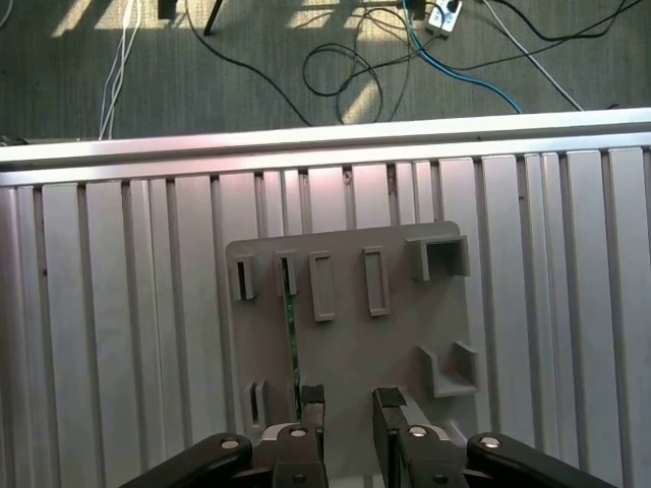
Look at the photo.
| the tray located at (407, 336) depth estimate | 35.4 centimetres |
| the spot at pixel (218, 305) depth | 35.9 centimetres |
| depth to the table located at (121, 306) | 35.6 centimetres |
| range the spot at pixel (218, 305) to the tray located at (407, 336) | 16.9 centimetres |
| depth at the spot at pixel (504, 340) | 36.3 centimetres |
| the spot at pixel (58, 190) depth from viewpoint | 35.7 centimetres |
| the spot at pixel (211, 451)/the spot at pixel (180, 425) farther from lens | the spot at pixel (180, 425) |
